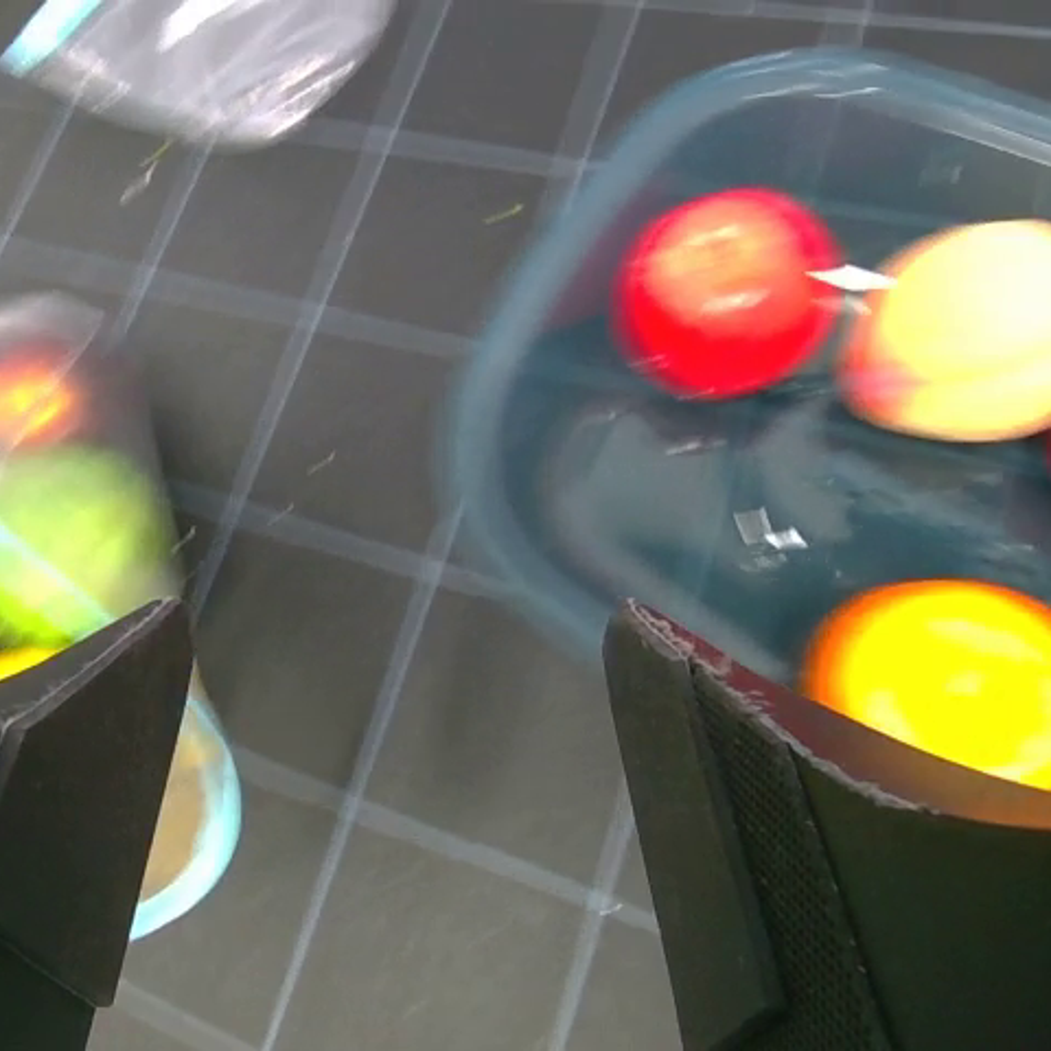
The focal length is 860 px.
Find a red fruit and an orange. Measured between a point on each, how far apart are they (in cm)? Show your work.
Red fruit: at (725, 312), depth: about 32.2 cm
Orange: at (964, 668), depth: about 27.5 cm
Difference across the image: about 14.1 cm
Depth difference = 32.2 - 27.5 = 4.7 cm
Distance = sqrt(difference across the image^2 + depth difference^2) = sqrt(14.1^2 + 4.7^2) = 14.9 cm
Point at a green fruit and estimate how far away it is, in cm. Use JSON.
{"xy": [64, 546], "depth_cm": 31.7}
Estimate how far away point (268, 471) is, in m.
0.42
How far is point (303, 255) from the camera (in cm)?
45.1
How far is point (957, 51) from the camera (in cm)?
40.1
